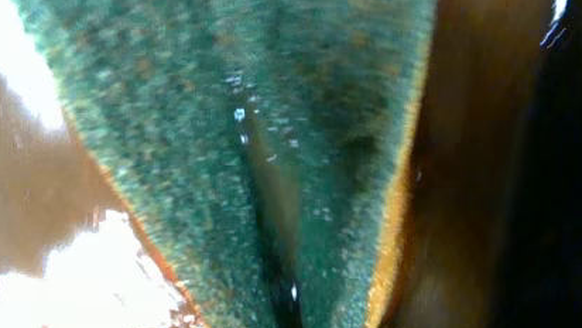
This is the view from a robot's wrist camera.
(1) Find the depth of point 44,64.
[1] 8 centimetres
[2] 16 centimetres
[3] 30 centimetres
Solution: 1
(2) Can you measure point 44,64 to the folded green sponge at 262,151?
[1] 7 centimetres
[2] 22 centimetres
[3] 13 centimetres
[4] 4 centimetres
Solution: 4
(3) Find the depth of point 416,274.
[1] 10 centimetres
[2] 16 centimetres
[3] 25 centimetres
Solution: 1
